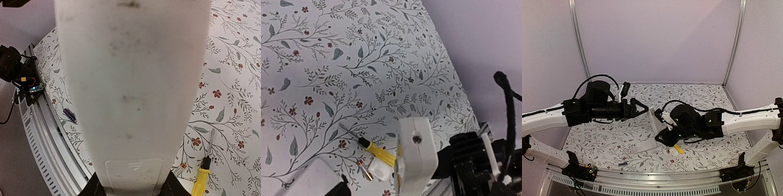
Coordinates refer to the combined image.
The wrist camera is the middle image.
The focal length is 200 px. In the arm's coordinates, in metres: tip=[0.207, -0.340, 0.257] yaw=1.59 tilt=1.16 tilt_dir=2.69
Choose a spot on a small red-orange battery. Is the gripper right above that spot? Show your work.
Small red-orange battery: at (365, 170)
Spot straight below the gripper: (304, 183)
Error right in the image ≈ 0.109 m
Error up in the image ≈ 0.038 m
Image right, in the arm's axes = (cos(yaw), sin(yaw)) = (cos(1.59), sin(1.59)) = (-0.019, 1.000)
Image up, in the arm's axes = (-sin(yaw), cos(yaw)) = (-1.000, -0.019)
Move = error right × image right + error up × image up = 0.109 × (-0.019, 1.000) + 0.038 × (-1.000, -0.019) = (-0.040, 0.108) m
Goal = tip + move = (0.207, -0.340) + (-0.040, 0.108) = (0.167, -0.232) m
Length of the move = √((-0.040)² + 0.108²) = 0.115 m
Lined up (within 0.02 m)? 0.115 ≥ 0.02, so no
